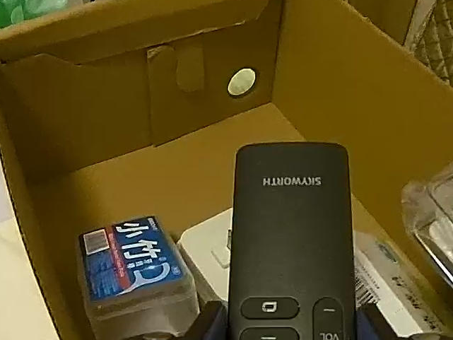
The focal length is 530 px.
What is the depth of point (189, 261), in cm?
29.7
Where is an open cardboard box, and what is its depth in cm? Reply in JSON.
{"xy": [137, 75], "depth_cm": 33.0}
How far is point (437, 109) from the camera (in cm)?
27.3
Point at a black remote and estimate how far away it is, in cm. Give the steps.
Position in the image: (290, 294)
Edge pixels: (228, 301), (355, 301)
Span in the image = 355 − 228 = 127 px
Physical span ≈ 3.7 cm
Distance from the camera = focal length × physical span / span in the image = 530 × 3.7 / 127 = 15.4 cm
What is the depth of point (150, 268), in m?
0.25
